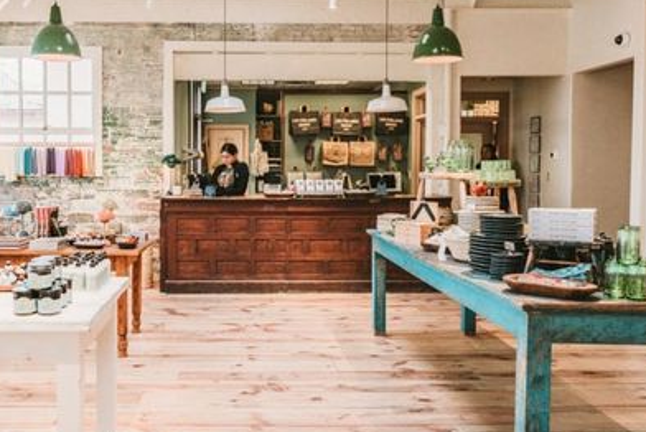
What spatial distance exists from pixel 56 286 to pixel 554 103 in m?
8.47

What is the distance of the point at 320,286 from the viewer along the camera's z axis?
7.69 m

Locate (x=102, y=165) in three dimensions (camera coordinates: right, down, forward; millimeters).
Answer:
(-3122, -712, 8502)

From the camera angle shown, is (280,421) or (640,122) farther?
(640,122)

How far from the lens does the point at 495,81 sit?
1152 cm

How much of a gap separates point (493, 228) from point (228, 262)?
4.51 m

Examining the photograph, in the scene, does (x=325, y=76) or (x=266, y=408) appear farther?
(x=325, y=76)

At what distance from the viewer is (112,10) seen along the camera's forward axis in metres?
8.32

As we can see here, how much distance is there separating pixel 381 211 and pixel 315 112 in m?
4.67

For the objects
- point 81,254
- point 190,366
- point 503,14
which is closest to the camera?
point 81,254

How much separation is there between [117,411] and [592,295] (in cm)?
278

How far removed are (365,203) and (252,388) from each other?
148 inches

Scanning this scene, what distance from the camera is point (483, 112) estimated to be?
1309 cm

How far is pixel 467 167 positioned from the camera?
5.93 meters

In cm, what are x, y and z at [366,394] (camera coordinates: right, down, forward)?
(27, 120, 432)

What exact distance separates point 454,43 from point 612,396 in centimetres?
299

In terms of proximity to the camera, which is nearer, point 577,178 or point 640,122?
point 640,122

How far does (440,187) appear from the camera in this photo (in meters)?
9.06

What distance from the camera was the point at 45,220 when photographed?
219 inches

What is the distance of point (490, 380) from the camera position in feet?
15.5

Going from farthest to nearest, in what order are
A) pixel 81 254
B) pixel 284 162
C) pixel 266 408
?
pixel 284 162, pixel 266 408, pixel 81 254

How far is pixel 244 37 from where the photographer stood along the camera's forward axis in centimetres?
868

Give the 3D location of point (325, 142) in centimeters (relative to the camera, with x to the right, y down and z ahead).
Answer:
(1, -140, 1190)
